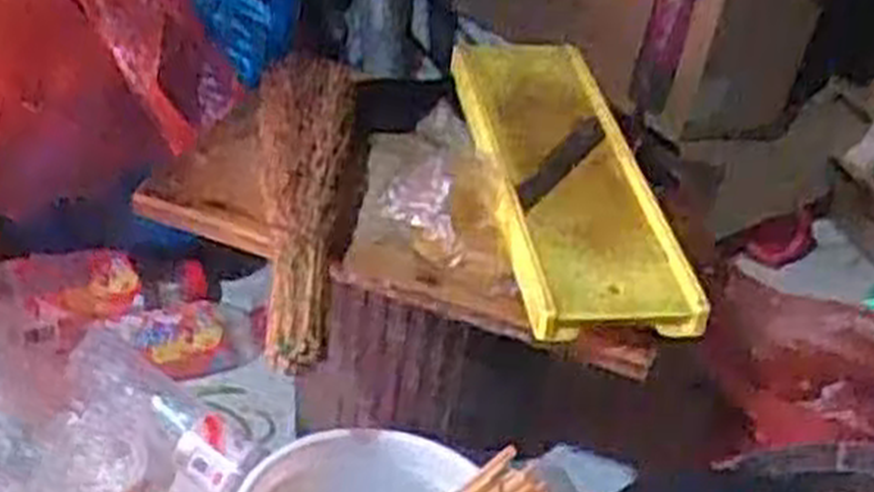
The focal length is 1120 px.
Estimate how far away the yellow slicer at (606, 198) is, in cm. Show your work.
Edge pixels: (456, 46), (700, 335)
Physical size across the line of sight ≈ 25.6 cm
Size in pixels = √((700 - 456)² + (335 - 46)²) = 378 px
Depth = focal length · physical size / size in pixels = 1120 · 25.6 / 378 = 75.9 cm
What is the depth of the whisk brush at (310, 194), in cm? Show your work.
Edge pixels: (308, 54), (308, 367)
Physical size across the line of sight ≈ 21.0 cm
Size in pixels = 367 - 54 = 313 px
Depth = focal length · physical size / size in pixels = 1120 · 21.0 / 313 = 75.1 cm
